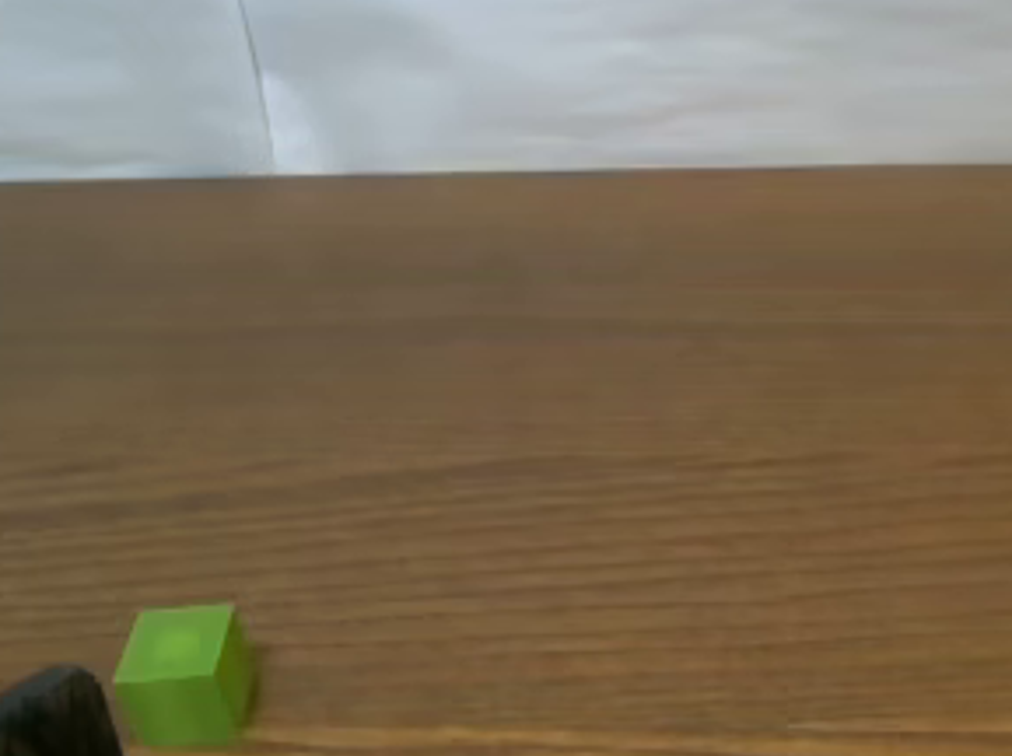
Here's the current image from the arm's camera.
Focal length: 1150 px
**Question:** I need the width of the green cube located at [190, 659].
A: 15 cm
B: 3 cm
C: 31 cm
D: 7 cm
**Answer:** B

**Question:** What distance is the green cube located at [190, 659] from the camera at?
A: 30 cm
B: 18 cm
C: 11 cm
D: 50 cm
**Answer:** A

